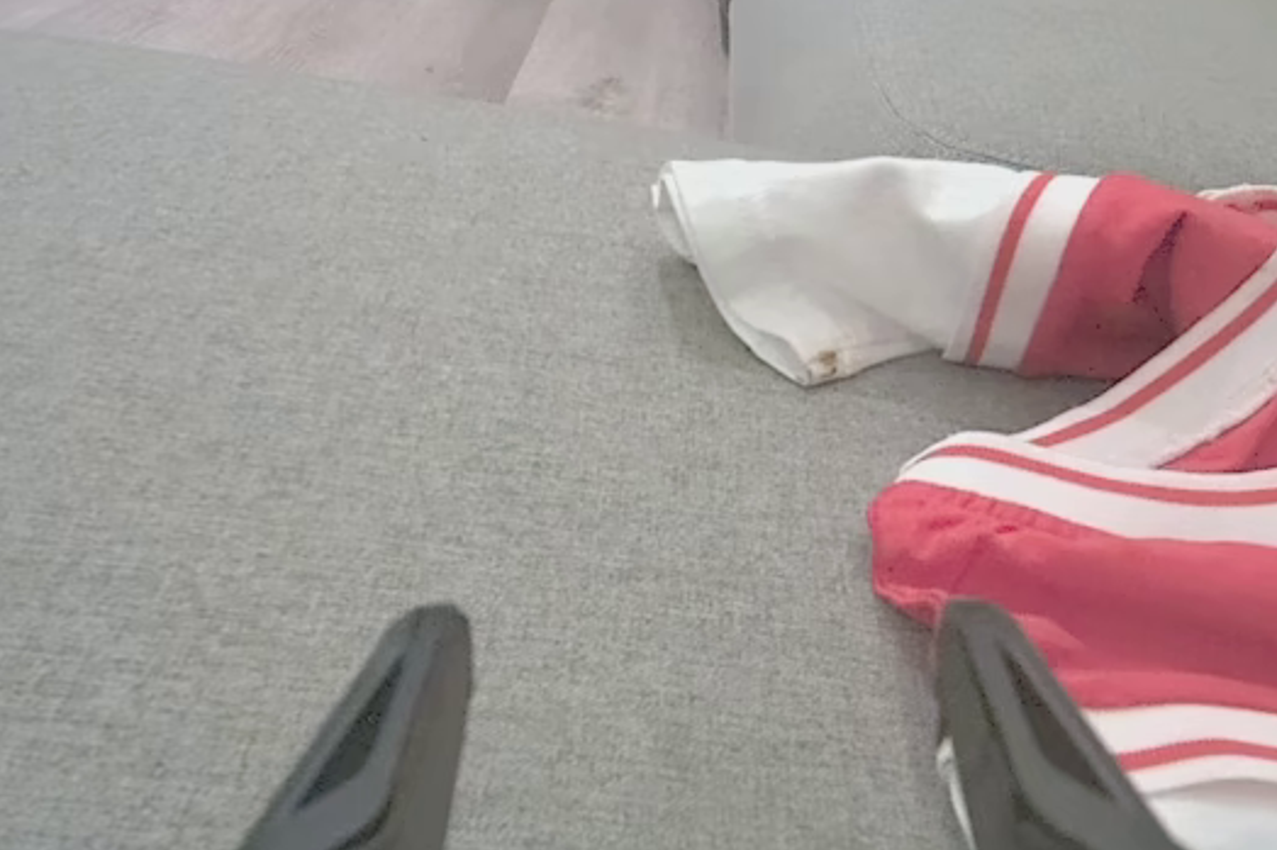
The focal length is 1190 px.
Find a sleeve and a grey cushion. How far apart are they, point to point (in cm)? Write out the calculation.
Sleeve: pixel (885, 256), depth ≈ 26.3 cm
Grey cushion: pixel (1017, 13), depth ≈ 70.7 cm
Offset across the image ≈ 29.5 cm
Depth offset = 70.7 − 26.3 = 44.4 cm
Total distance = √(offset across the image² + depth offset²) = √(29.5² + 44.4²) = 53.3 cm
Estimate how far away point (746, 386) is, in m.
0.264
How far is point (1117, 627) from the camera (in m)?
0.204
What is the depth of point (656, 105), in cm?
149.2
